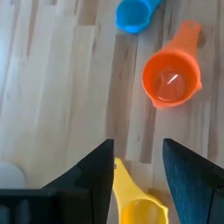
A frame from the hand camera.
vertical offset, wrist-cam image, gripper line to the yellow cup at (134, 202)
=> 7.0 in down
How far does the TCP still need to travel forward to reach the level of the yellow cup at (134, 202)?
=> 5.8 in
